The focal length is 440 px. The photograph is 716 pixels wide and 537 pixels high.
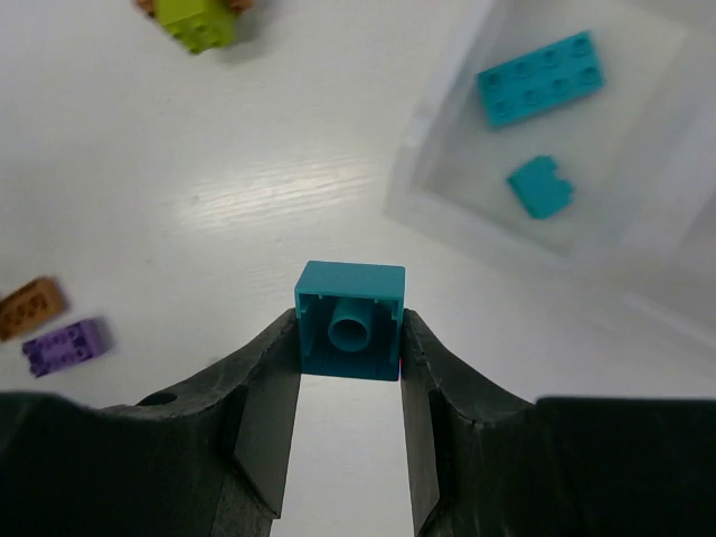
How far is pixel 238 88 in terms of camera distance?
0.299 metres

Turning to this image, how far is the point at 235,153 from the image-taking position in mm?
306

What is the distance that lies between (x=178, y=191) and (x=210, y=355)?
0.405 feet

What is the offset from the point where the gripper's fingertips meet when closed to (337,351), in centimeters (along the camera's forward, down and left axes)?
(-0.8, 0.9, 0.4)

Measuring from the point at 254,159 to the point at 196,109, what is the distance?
56mm

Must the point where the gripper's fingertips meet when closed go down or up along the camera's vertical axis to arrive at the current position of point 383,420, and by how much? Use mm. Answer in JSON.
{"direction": "down", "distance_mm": 90}

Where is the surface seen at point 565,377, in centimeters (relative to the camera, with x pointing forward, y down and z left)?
(28.0, 7.2, -12.7)

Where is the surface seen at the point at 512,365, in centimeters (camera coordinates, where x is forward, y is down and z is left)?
(28.6, 6.5, -9.5)

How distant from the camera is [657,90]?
0.249 m

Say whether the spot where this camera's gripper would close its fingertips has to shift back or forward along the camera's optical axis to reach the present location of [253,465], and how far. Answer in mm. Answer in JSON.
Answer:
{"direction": "back", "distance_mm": 65}

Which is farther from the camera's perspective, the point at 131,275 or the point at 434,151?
the point at 131,275

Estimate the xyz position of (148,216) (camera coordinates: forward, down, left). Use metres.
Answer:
(0.326, -0.037, 0.164)

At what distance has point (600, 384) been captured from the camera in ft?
0.907

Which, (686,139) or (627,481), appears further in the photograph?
(686,139)

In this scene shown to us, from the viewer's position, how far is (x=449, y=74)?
0.271 meters

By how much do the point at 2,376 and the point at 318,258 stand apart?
30.8 centimetres

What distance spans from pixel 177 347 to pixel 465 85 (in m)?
0.278

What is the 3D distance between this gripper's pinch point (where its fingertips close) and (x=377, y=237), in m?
0.150

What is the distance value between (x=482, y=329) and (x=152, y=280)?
0.804 ft

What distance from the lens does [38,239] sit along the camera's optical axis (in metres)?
0.350

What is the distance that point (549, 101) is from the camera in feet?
0.803

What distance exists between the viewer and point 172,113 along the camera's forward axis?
31.1cm

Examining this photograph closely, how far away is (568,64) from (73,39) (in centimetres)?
34.1

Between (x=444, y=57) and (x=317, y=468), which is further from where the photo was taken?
(x=317, y=468)

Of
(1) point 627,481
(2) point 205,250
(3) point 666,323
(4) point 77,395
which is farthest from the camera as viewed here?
(4) point 77,395

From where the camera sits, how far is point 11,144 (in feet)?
1.124

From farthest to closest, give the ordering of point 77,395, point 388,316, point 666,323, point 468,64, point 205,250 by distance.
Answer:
point 77,395
point 205,250
point 468,64
point 666,323
point 388,316
